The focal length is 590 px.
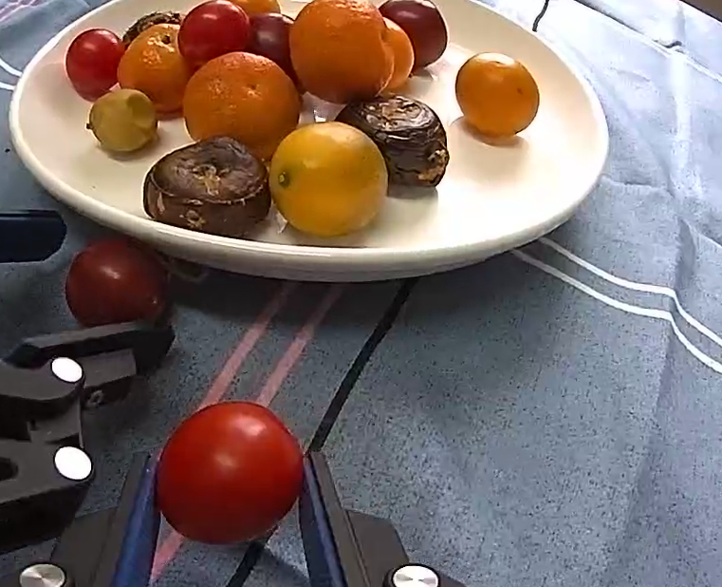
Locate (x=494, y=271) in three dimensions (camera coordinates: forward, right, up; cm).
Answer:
(20.9, 4.9, 0.8)

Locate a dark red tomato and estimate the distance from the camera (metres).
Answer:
(116, 282), 0.157 metres

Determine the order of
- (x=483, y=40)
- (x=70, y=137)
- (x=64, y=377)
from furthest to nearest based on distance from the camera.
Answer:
(x=483, y=40), (x=70, y=137), (x=64, y=377)

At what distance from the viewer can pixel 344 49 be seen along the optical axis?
0.670 feet

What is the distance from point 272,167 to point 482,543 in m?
0.12

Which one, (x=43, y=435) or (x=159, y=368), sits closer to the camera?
(x=43, y=435)

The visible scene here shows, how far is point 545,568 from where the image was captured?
0.454 ft

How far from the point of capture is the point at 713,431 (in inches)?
6.88

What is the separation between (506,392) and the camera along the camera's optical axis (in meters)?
0.17

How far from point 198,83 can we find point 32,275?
93 mm

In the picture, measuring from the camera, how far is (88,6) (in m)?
0.32

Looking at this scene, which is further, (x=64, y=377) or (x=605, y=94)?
(x=605, y=94)

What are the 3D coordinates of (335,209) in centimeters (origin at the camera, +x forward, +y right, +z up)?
(17.6, -0.7, 2.5)

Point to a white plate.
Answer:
(558,188)

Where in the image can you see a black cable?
[349, 379]

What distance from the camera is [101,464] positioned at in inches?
5.58

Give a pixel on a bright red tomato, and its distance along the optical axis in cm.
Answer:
(231, 470), 10.3 cm

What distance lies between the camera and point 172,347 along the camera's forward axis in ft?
0.56

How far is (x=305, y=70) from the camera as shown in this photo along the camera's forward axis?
0.21m

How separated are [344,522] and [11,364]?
8.0cm

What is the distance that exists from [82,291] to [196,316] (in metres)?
0.04
